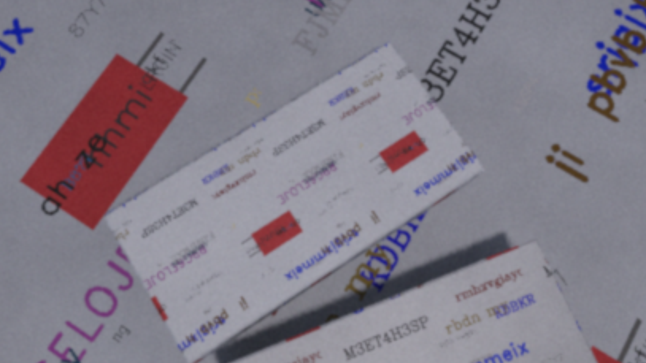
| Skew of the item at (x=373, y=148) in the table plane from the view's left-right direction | 33 degrees |
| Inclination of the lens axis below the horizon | 77 degrees |
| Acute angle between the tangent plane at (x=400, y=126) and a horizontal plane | 0 degrees |
